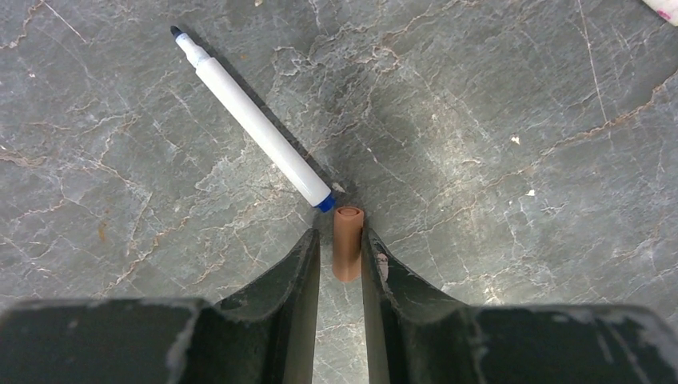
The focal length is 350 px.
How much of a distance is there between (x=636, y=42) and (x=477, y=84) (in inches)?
2.18

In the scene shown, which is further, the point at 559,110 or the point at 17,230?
the point at 17,230

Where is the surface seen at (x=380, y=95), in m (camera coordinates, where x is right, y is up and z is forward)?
(0.013, 0.037, 0.131)

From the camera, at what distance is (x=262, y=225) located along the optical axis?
0.152 meters

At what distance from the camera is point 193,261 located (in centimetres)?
16.0

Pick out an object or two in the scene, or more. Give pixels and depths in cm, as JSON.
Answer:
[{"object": "white pen", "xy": [251, 120], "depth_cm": 12.9}, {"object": "short brown pen cap", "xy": [348, 244], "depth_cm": 14.1}]

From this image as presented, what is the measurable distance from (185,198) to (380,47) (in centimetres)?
10.1

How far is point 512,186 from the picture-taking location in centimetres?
14.1

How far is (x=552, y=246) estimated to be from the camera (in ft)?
0.491

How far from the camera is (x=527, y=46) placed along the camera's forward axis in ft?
0.403

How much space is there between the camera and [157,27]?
0.126m

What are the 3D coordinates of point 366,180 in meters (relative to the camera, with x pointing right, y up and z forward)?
(0.009, 0.005, 0.143)

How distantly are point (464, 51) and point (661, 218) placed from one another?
4.35 inches

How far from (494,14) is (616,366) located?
0.399 ft

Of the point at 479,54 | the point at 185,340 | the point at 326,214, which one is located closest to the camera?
the point at 185,340

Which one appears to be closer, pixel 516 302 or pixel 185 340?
pixel 185 340

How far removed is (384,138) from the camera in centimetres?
13.6

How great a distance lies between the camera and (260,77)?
0.427 feet
